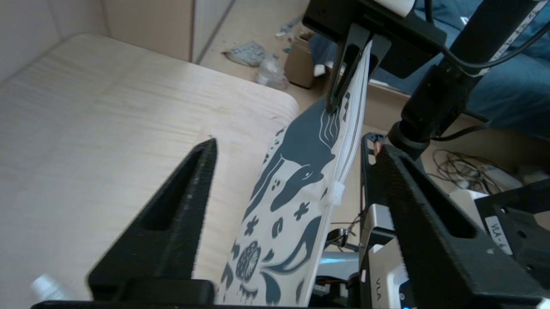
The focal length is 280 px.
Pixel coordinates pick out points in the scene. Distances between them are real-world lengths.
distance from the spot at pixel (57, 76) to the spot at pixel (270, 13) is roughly 2060 mm
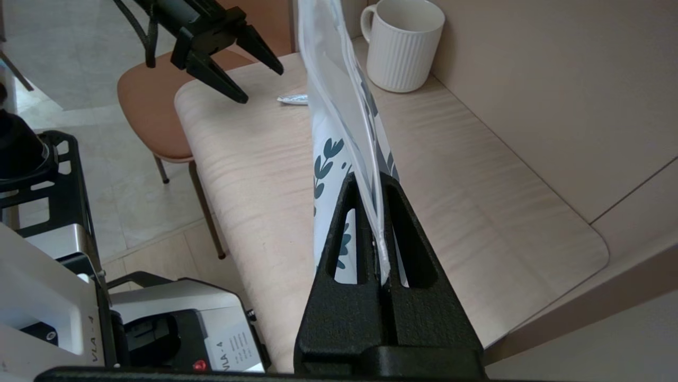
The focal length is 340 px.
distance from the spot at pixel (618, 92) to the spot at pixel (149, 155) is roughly 1544 mm
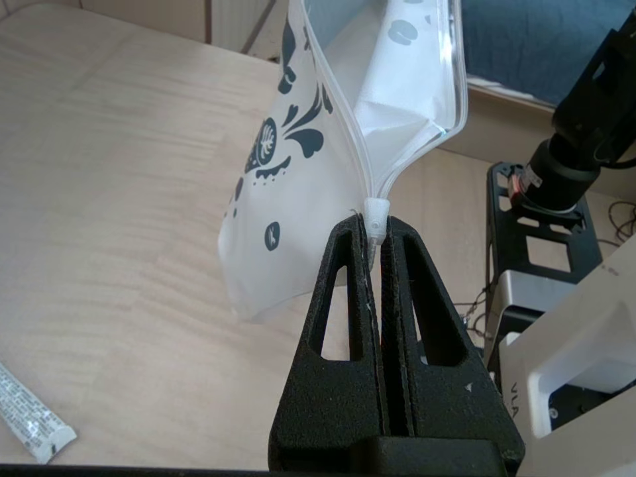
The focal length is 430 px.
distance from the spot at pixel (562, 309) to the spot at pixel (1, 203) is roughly 435 mm
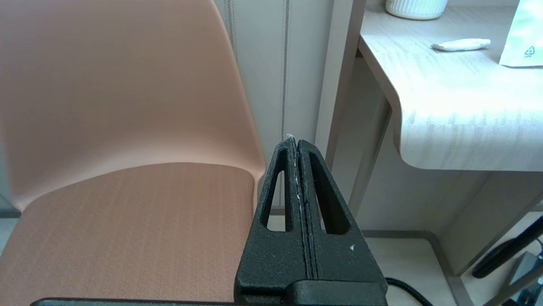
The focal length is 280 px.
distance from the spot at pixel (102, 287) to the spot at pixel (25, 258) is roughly 154 mm
